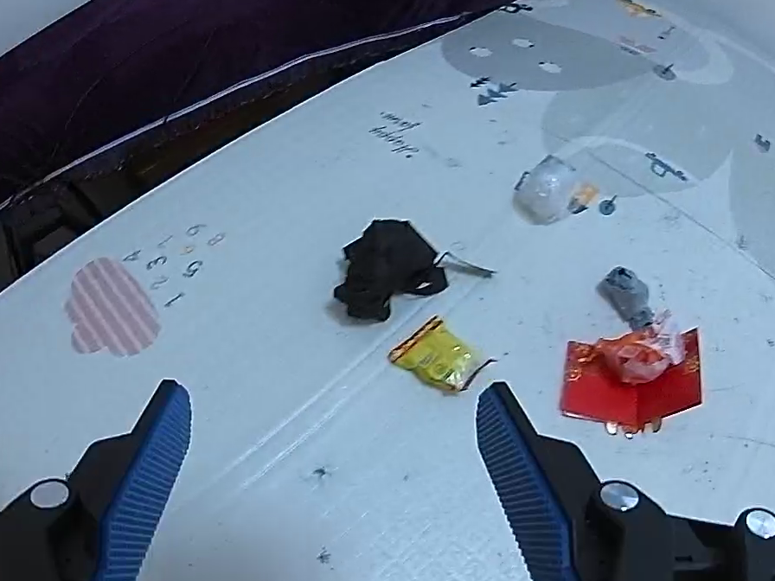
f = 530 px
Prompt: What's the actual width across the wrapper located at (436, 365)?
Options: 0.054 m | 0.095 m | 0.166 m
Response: 0.054 m

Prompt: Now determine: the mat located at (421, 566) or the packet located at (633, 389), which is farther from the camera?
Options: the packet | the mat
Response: the packet

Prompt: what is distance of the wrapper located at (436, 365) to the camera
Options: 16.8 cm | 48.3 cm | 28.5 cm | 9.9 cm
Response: 48.3 cm

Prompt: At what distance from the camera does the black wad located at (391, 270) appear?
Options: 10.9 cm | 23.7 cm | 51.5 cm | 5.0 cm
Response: 51.5 cm

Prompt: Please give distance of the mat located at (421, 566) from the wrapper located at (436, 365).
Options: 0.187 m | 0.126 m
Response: 0.187 m

